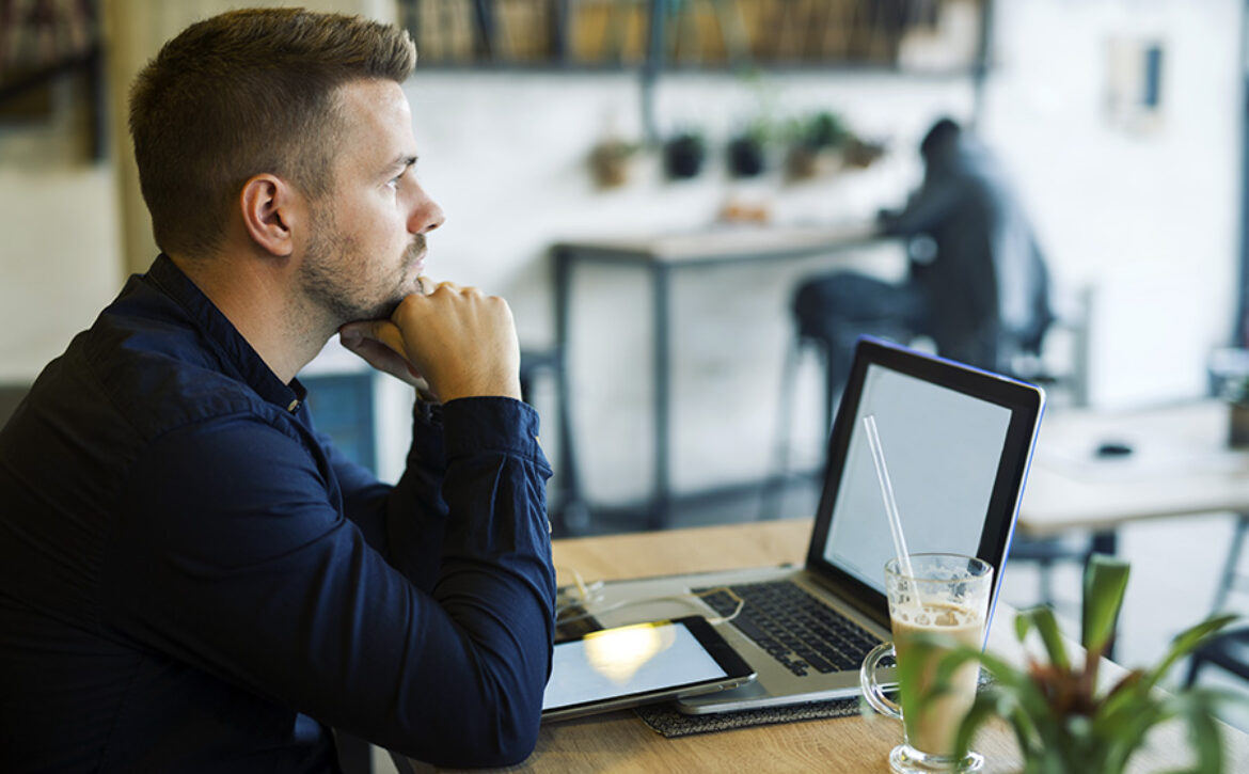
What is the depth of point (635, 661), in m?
1.132
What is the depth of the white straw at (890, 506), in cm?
110.4
